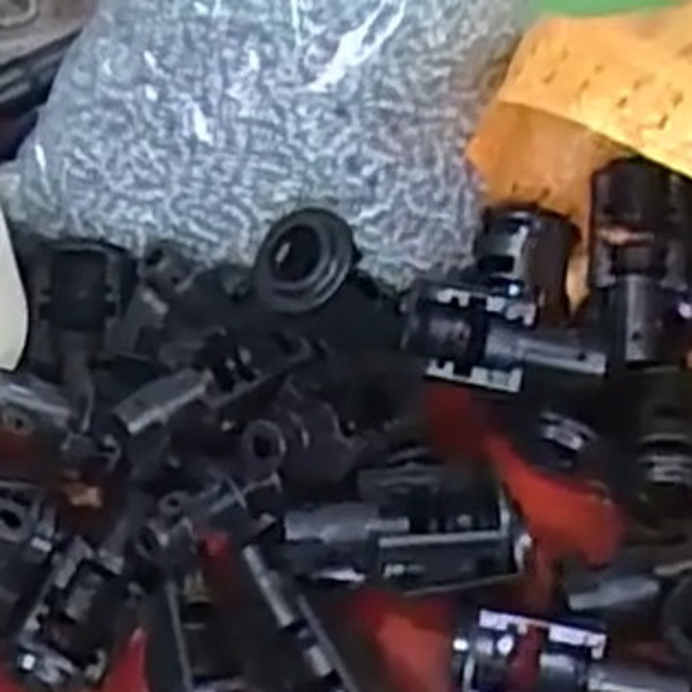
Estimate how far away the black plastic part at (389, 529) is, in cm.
31.8
